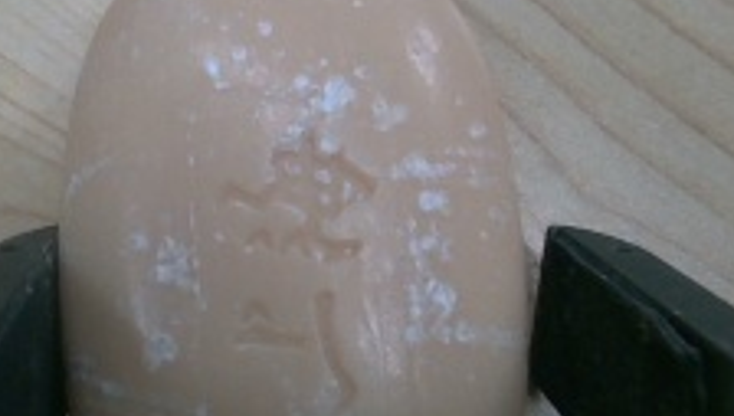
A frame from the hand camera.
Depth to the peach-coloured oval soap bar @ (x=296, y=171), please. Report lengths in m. The depth is 0.072 m.
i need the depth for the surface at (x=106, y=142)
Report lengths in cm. Around 7.2 cm.
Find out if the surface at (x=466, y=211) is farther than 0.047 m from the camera Yes.
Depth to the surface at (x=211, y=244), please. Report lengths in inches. 2.7 in from the camera.
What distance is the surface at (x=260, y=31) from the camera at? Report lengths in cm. 7.5 cm from the camera.
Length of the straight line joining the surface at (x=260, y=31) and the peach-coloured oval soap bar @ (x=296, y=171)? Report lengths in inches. About 0.6 in.
